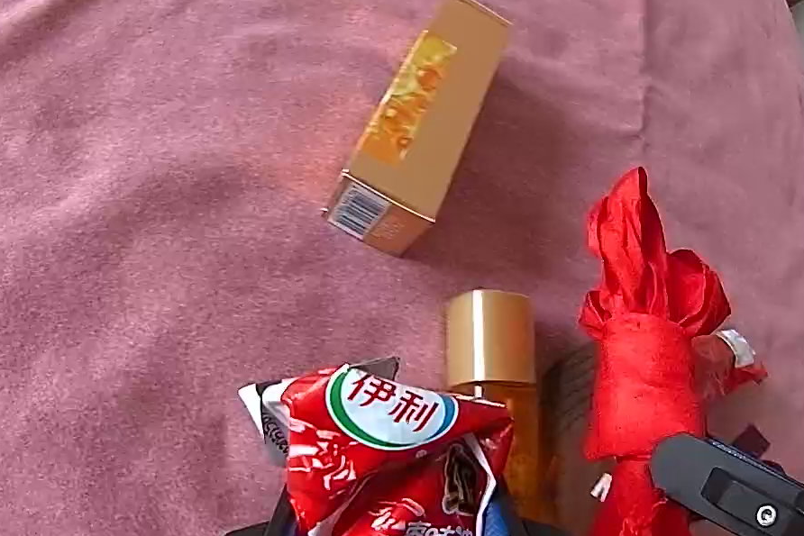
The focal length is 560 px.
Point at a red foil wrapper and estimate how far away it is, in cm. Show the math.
Position in the image: (394, 470)
Opposite edges: (291, 504), (492, 490)
Apparent size = sqrt((492 - 291)^2 + (504 - 490)^2) = 201 px
Actual size ≈ 3.8 cm
Distance = focal length * actual size / apparent size = 560 * 3.8 / 201 = 10.6 cm
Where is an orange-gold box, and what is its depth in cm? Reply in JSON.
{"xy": [394, 182], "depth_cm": 18.2}
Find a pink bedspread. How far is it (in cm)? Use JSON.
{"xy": [39, 40], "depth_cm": 17.1}
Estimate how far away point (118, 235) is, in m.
0.18
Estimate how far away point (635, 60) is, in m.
0.31
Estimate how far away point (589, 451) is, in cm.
16.4
